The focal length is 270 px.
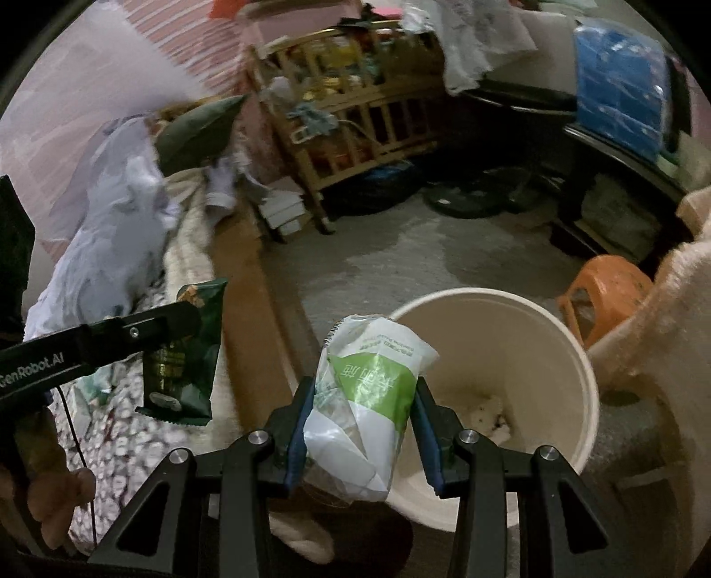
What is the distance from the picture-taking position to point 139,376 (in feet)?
0.882

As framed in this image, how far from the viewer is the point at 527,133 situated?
31.50 inches

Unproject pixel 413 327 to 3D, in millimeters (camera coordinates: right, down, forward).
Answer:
(67, 15, 322)

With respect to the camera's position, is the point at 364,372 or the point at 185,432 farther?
the point at 185,432

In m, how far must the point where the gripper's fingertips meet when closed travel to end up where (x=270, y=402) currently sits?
0.101

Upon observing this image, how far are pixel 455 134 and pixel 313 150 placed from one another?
62.2cm

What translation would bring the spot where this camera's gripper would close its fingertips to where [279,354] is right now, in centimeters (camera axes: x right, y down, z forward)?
(-6.8, -0.3, 9.7)

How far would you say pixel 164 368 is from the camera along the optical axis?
114 mm

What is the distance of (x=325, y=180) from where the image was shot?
97.1 centimetres

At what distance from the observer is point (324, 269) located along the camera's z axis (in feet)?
3.220

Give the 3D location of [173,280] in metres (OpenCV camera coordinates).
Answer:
(-0.234, -0.044, 0.292)

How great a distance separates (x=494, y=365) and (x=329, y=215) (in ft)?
3.178

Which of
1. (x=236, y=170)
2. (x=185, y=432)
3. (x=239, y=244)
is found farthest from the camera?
(x=236, y=170)

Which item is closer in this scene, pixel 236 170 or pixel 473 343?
pixel 473 343

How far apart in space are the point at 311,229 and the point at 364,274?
0.423 metres

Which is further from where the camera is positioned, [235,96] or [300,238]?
[300,238]

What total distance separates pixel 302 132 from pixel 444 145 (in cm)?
62.7

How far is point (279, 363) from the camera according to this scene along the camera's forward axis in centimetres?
22.0

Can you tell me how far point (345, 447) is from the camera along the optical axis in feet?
0.261

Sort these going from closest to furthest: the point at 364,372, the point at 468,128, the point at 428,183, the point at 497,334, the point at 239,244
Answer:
the point at 364,372 → the point at 497,334 → the point at 239,244 → the point at 468,128 → the point at 428,183

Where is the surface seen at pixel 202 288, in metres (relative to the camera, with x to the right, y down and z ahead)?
(-0.083, -0.014, 0.131)

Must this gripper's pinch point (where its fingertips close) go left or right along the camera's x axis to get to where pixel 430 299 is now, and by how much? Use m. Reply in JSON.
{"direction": "right", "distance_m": 0.083}

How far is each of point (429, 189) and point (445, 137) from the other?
26.4cm

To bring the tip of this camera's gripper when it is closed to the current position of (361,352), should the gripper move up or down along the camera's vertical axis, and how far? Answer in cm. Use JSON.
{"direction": "up", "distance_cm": 2.2}

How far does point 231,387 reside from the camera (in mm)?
215

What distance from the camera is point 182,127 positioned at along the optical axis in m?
0.324

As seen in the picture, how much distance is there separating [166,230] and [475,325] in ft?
1.542
